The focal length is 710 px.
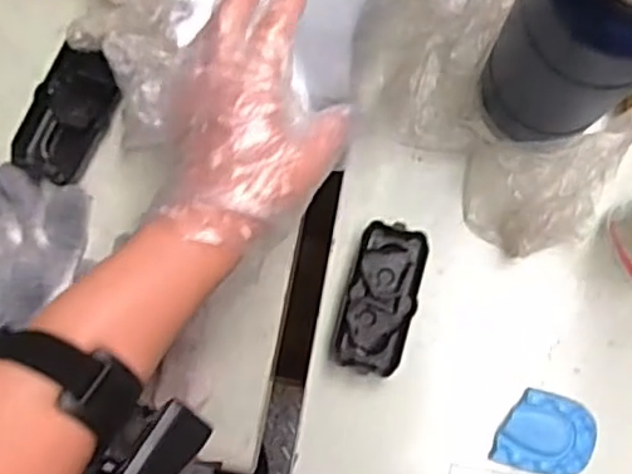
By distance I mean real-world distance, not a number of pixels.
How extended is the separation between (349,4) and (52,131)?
242 mm

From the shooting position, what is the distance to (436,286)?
543 mm

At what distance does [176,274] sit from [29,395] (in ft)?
0.30

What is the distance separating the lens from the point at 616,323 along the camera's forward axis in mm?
537

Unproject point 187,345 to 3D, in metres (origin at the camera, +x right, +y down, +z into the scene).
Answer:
(-0.092, 0.081, 0.530)

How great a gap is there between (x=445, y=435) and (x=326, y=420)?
0.306ft

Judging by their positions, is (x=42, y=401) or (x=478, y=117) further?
(x=478, y=117)

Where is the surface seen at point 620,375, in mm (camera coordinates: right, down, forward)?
(240, 109, 536)

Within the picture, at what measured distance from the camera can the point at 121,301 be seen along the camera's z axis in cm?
36.2

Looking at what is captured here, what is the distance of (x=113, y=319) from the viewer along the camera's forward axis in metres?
0.35

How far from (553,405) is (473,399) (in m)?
0.06

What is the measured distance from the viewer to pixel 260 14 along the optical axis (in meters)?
0.44

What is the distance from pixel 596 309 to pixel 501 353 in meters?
0.08

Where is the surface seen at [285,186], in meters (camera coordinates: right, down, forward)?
(-0.016, -0.027, 0.412)

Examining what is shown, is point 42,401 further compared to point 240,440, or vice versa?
point 240,440

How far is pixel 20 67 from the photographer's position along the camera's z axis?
59.4cm

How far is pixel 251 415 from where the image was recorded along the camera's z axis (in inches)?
21.85

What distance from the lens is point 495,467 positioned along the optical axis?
0.53 meters

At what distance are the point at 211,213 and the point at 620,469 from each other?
0.37m

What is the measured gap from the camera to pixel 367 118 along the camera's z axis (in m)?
0.55

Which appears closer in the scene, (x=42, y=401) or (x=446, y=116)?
(x=42, y=401)
